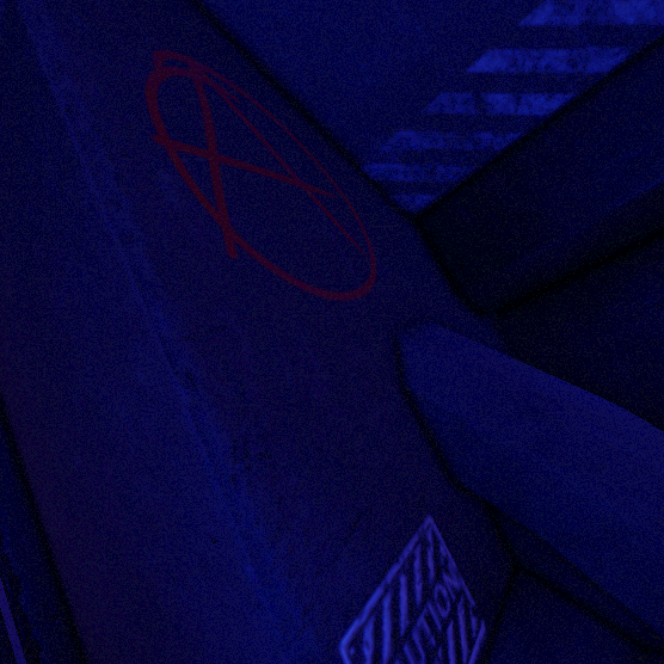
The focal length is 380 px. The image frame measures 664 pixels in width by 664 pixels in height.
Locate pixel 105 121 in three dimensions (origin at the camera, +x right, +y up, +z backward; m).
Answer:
(-1.03, 0.96, -1.66)

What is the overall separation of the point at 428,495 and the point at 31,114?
9.25 feet

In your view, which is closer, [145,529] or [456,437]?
[145,529]

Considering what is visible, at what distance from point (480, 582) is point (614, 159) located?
3.26 metres

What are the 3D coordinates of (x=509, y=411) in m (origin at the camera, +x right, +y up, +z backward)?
(1.03, -0.46, -2.30)

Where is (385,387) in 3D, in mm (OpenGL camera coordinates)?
(314, -331, -2331)

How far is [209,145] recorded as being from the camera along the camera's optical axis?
2134 mm

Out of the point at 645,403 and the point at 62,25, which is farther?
the point at 645,403

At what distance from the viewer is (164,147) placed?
1.86 metres

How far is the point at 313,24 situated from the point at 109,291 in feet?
8.66

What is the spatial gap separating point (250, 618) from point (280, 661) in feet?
0.53

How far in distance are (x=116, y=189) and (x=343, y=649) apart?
1.98 metres

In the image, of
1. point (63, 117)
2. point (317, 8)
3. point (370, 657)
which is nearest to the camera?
point (370, 657)

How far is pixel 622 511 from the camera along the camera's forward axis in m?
1.96

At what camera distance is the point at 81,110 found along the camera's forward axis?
1.59 m

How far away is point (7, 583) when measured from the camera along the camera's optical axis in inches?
102

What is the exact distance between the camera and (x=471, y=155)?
3514 mm

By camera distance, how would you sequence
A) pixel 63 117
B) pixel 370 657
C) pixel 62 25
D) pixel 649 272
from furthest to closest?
pixel 649 272, pixel 62 25, pixel 63 117, pixel 370 657

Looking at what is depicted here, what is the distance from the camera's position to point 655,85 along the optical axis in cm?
295

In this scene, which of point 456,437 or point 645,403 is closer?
point 456,437

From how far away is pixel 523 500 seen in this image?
86.4 inches

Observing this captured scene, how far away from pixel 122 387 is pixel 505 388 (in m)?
2.12

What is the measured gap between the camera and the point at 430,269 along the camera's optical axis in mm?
3815
